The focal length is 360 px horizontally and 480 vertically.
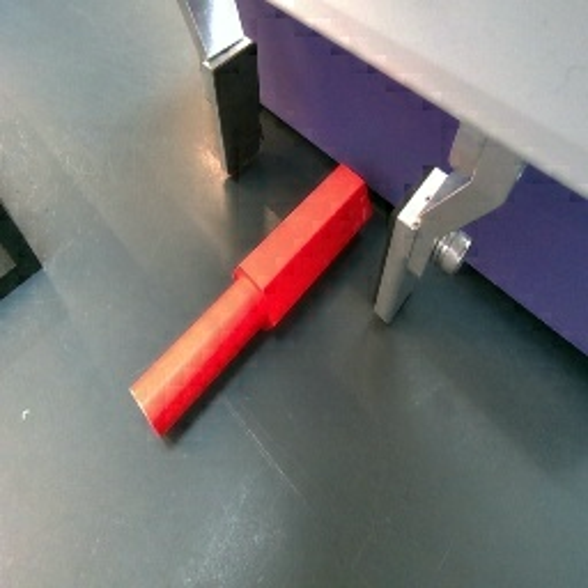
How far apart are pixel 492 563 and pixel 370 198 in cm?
11.1

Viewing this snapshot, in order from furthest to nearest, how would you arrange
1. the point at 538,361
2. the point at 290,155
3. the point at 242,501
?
the point at 290,155 > the point at 538,361 > the point at 242,501

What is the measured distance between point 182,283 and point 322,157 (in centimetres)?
8.2

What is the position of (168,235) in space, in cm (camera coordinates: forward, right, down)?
(15.3, -5.1, -1.9)

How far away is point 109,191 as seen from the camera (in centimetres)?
16.5

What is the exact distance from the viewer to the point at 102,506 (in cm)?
10.6

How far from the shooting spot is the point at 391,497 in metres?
0.11

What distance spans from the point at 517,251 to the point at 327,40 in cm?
9.2

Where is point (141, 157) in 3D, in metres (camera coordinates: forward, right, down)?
(0.176, -0.072, -0.050)

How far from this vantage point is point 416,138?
0.430 feet

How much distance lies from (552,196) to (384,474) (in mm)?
81

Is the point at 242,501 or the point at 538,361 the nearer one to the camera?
the point at 242,501

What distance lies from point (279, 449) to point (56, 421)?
0.07 m

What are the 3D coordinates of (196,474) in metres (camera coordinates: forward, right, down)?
(0.110, -0.028, 0.042)

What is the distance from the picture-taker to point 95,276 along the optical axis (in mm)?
143

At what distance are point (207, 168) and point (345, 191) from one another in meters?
0.07

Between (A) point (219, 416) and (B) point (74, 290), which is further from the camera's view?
(B) point (74, 290)

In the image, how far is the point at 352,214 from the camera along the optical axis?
140mm

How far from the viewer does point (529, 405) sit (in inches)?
4.70

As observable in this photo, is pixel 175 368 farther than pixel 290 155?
No

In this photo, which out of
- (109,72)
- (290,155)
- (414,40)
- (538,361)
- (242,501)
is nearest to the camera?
(414,40)

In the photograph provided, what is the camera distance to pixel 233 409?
11.9 centimetres

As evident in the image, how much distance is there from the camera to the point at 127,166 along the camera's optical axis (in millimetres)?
172
